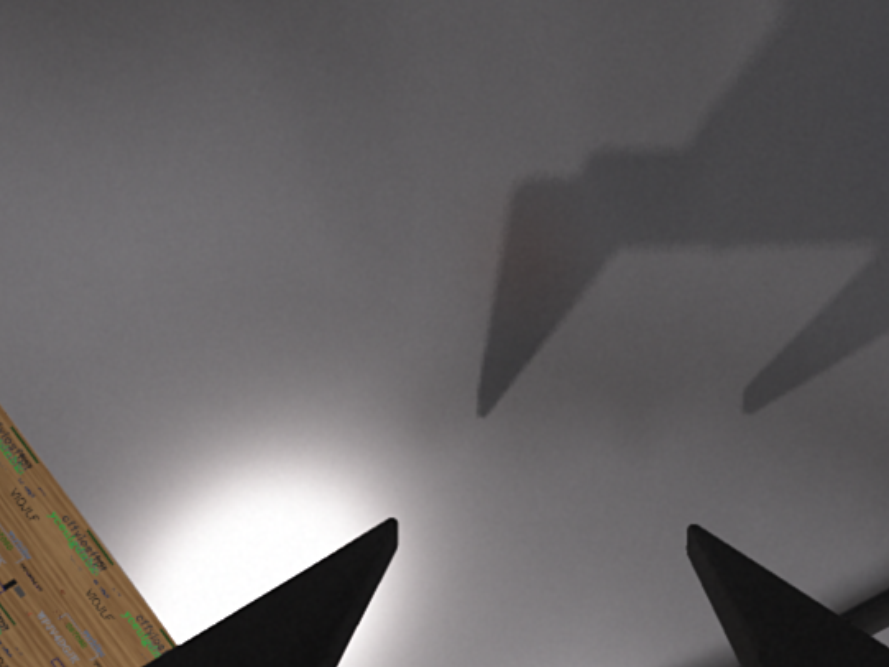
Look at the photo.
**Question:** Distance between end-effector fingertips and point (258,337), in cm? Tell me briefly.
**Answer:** Straight-line range from the fingertips to point (258,337): 9.4 cm.

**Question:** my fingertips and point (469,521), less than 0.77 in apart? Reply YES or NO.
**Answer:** NO

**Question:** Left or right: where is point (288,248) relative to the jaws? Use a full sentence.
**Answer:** To bring the tool in line with point (288,248), nudge it left.

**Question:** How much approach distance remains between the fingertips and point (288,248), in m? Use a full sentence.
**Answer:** The approach depth from the fingertips to point (288,248) is about 0.035 m.

